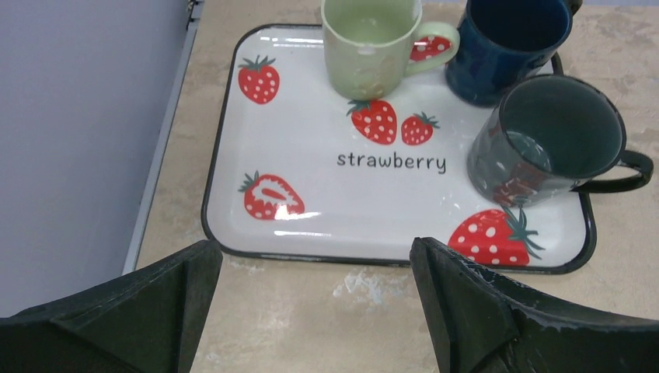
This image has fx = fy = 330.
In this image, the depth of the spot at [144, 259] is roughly 31.1cm.
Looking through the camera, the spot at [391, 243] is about 30.6cm away.
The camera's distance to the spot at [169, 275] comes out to 10.3cm.
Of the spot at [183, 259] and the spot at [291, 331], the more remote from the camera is the spot at [291, 331].
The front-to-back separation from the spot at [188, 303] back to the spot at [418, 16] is 16.3cm.
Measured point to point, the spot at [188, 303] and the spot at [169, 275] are 1.9cm apart.
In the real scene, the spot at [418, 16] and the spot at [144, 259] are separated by 32.9cm, point to point.
